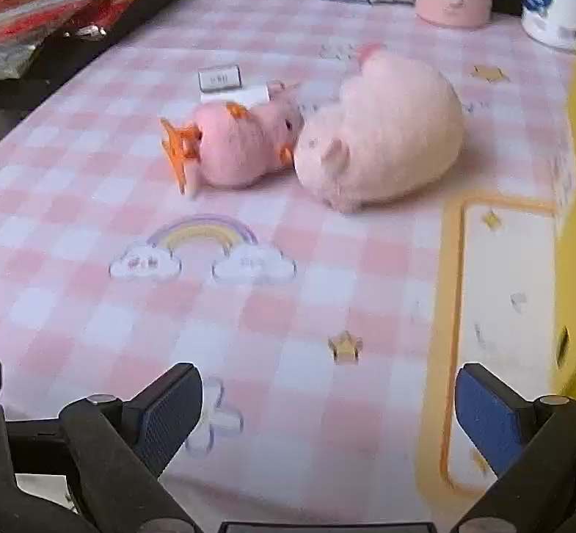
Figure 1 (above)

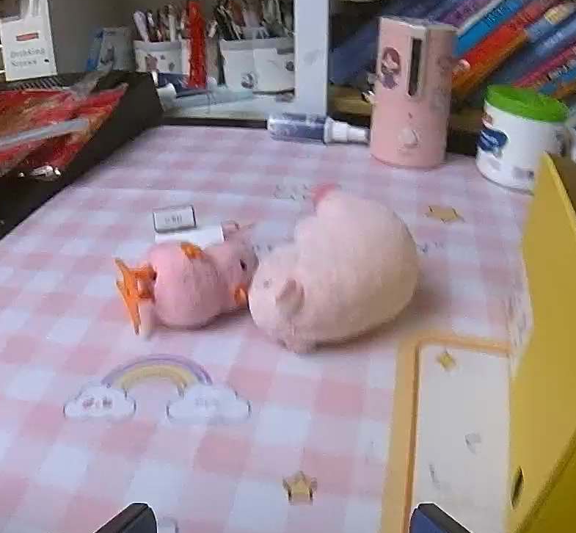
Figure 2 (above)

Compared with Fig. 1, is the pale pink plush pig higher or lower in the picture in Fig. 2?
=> lower
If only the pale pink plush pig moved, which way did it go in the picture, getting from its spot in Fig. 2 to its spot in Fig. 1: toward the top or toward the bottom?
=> toward the top
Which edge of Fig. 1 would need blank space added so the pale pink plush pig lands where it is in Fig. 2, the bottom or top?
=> top
